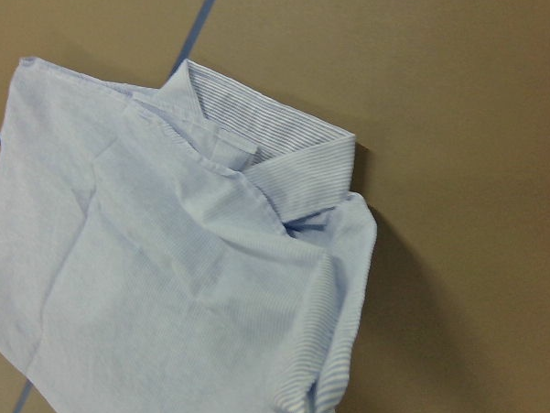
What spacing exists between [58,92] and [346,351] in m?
0.349

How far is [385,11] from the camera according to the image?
278mm

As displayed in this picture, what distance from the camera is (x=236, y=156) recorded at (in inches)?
12.06

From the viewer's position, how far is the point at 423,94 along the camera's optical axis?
26.9cm

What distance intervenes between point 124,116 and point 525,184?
0.296 meters

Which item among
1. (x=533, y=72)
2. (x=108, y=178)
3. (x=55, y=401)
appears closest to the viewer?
(x=533, y=72)

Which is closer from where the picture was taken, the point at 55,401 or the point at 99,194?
the point at 99,194

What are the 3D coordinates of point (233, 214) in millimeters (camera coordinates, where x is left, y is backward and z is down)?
(29, -300, 6)

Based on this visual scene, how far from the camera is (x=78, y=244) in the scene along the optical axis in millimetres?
377

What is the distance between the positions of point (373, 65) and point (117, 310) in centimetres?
27.9

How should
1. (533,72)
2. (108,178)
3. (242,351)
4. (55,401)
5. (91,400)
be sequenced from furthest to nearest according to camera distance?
(55,401), (91,400), (108,178), (242,351), (533,72)

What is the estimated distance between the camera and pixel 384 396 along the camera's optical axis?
28.3cm

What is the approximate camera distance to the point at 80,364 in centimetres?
38.4

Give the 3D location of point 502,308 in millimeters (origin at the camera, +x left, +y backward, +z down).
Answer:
(-135, -250, 60)

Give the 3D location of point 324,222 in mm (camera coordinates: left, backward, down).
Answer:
(-33, -278, 11)

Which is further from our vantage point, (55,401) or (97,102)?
(55,401)

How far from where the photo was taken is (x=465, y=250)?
25.9 centimetres

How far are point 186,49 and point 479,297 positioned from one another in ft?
0.911

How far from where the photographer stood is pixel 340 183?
273 mm

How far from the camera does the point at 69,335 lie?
0.387 meters

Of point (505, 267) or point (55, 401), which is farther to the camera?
point (55, 401)

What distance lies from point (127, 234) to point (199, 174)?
0.086m

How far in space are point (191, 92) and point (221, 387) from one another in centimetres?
21.9
